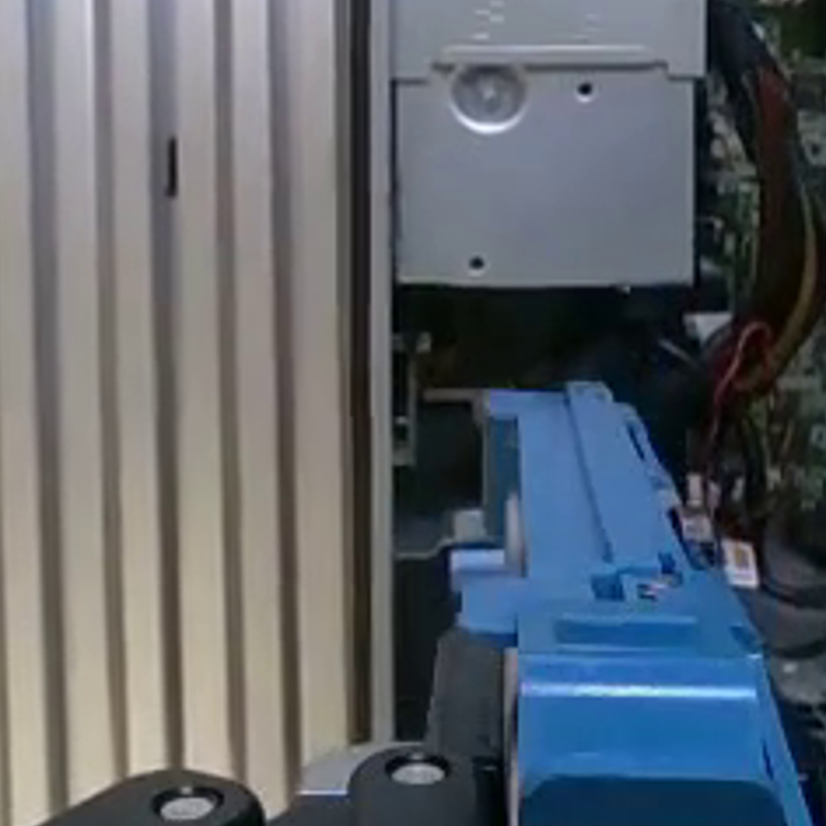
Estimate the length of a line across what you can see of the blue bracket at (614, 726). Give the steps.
Physical span ≈ 2.2 cm
Edges: (513, 747), (770, 696)
Span in pixels = √((770 − 513)² + (747 − 696)²) = 262 px
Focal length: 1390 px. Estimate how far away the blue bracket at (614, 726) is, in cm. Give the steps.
Depth = focal length × physical span / span in pixels = 1390 × 2.2 / 262 = 11.7 cm
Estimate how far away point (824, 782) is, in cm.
11.6
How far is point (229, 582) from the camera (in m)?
0.473
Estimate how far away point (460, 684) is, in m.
0.137
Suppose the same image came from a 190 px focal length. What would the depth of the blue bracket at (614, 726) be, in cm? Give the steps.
Depth = focal length × physical span / span in pixels = 190 × 2.2 / 262 = 1.6 cm
